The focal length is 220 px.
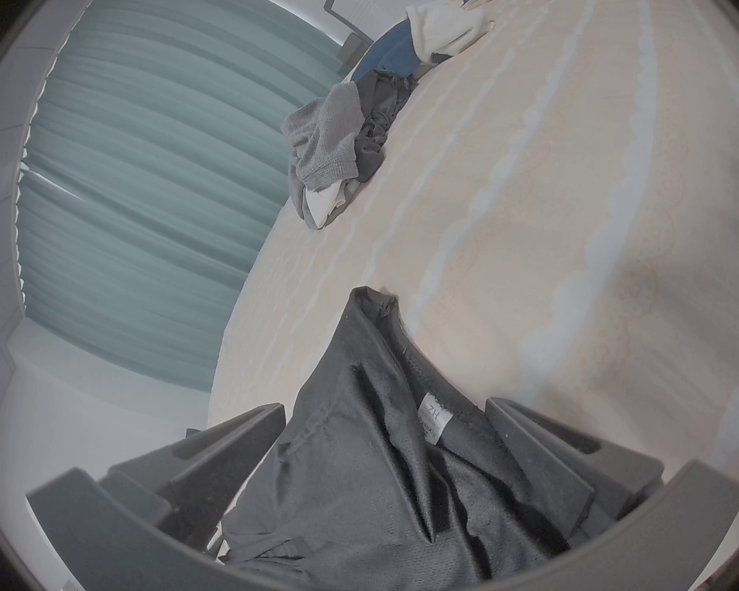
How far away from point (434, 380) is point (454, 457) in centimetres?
4.0

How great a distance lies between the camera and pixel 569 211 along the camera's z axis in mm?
79

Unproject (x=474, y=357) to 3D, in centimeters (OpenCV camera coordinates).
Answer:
(5.0, 3.0, 9.8)

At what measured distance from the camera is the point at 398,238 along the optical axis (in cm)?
18.2

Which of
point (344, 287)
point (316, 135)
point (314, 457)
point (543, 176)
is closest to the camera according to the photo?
point (543, 176)

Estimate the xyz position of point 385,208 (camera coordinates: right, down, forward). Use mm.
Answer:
(16, -88, 218)

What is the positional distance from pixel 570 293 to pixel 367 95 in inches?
15.94

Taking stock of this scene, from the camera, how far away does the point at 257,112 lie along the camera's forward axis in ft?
3.298

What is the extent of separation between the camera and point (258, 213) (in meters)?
1.365

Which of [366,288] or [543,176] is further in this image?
[366,288]

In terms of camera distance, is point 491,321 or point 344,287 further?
point 344,287

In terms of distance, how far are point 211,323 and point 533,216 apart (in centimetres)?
216.5

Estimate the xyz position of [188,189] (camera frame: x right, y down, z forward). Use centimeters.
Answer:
(-116.0, -66.9, 110.4)

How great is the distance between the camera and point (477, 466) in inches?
2.94

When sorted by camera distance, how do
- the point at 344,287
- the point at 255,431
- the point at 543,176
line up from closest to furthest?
the point at 255,431, the point at 543,176, the point at 344,287

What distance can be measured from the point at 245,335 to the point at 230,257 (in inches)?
41.91

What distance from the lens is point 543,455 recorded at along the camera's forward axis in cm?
4.7

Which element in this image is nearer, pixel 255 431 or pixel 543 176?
pixel 255 431

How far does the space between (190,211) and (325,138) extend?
1507mm

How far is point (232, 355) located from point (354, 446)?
0.892 meters

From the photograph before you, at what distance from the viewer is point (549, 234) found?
85mm

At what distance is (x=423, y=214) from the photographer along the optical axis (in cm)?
16.6

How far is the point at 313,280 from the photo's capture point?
30.8cm
